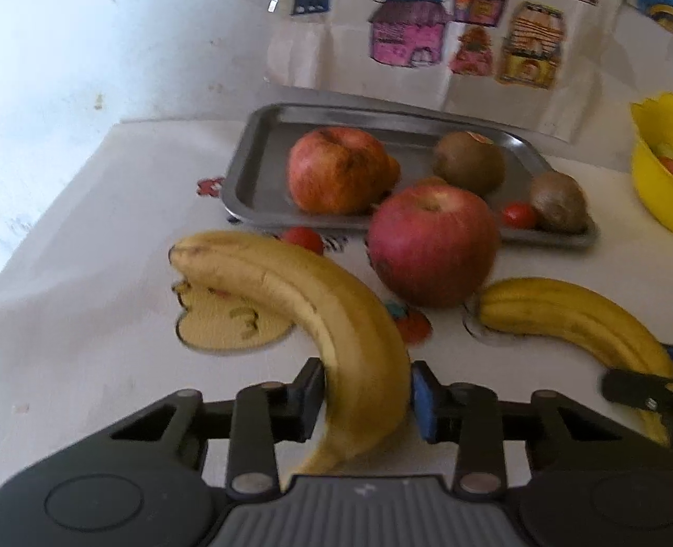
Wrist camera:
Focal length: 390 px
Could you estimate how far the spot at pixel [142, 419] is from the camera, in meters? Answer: 0.080
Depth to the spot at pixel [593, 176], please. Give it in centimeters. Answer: 39.3
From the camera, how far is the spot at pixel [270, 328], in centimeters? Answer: 19.2
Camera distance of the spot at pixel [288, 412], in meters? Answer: 0.099
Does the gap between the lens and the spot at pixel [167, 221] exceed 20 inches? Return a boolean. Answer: False
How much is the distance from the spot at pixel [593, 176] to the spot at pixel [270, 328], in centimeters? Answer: 43.1
